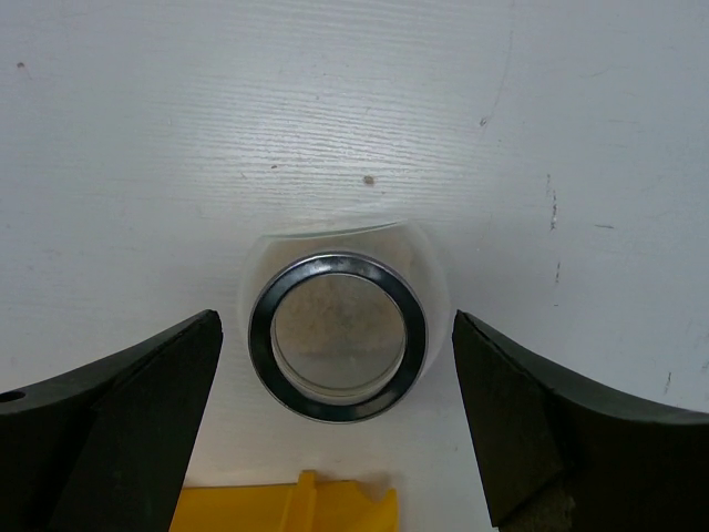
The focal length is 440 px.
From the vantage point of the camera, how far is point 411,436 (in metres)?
0.282

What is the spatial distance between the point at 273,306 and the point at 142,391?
7.0cm

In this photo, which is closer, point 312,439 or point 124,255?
point 124,255

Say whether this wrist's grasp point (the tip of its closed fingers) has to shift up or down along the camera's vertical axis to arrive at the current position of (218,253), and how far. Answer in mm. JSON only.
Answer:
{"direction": "up", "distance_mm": 28}

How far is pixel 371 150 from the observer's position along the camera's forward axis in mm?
251

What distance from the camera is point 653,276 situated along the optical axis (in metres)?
0.264

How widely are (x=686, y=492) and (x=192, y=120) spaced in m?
0.263

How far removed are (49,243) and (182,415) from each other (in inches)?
8.14

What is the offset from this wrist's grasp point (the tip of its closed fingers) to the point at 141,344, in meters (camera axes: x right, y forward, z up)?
(-0.046, -0.043, -0.001)

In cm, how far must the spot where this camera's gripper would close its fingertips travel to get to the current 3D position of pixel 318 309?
11.6

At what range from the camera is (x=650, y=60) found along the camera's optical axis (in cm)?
24.2

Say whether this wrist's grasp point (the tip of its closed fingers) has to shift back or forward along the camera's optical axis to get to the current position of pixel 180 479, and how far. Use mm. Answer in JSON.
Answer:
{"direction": "back", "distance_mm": 33}

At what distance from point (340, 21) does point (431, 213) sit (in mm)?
118

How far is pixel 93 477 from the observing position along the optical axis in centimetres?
7.7

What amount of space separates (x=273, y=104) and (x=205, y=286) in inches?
4.51

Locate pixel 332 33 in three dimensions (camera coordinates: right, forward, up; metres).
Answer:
(-0.012, 0.240, 0.133)

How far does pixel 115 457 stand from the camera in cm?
8.4

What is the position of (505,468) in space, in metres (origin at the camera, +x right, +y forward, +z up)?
(0.035, 0.099, -0.045)

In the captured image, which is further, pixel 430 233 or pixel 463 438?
pixel 463 438

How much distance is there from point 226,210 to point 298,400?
0.446 feet

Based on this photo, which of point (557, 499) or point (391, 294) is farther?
point (391, 294)

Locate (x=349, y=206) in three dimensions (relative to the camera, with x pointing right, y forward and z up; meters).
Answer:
(-0.003, 0.256, 0.039)

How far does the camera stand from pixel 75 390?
7.8 centimetres

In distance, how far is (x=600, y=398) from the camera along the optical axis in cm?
7.7

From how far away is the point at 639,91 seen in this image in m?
0.245

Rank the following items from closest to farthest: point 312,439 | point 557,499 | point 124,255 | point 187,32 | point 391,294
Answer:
point 557,499 < point 391,294 < point 187,32 < point 124,255 < point 312,439

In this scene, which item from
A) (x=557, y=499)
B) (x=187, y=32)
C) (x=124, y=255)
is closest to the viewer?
(x=557, y=499)
